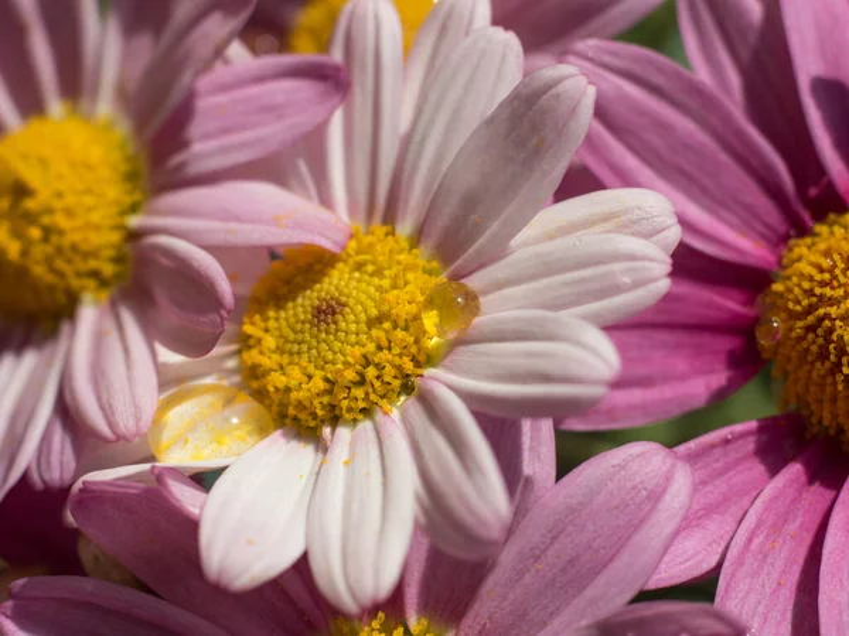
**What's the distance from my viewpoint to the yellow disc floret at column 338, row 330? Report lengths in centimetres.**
11.2

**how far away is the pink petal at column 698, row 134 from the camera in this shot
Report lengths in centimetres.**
11.6

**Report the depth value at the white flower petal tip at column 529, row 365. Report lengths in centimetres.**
10.2

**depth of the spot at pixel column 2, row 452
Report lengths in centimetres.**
11.5

